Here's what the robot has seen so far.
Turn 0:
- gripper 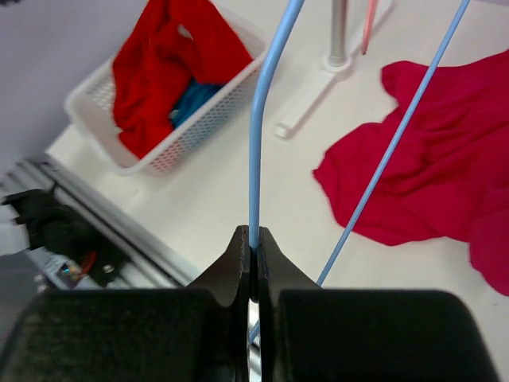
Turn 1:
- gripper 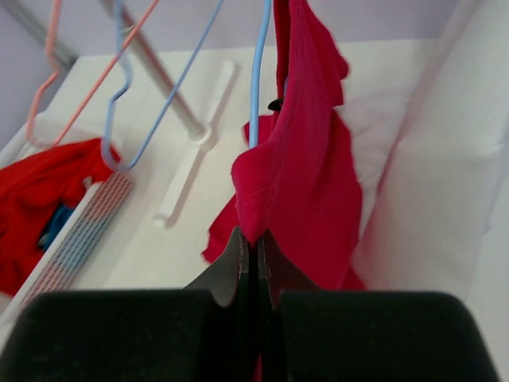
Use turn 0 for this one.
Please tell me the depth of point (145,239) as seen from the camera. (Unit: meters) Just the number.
0.552

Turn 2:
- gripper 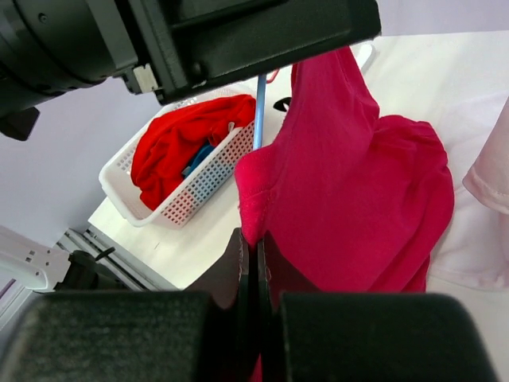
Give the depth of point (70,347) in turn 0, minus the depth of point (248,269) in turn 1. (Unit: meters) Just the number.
-0.067

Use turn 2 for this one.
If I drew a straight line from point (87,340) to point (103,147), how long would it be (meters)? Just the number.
0.908

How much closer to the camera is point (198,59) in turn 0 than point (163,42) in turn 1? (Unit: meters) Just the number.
0.215

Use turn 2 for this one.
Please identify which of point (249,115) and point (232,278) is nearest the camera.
point (232,278)

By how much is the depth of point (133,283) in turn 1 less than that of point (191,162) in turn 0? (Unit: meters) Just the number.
0.083

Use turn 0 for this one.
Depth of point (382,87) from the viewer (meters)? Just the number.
0.564

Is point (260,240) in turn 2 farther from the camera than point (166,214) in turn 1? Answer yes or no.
No

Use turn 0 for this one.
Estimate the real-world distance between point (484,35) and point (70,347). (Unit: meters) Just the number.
0.743

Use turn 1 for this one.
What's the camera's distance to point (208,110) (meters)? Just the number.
0.608

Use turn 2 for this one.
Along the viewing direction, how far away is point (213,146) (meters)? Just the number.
0.603

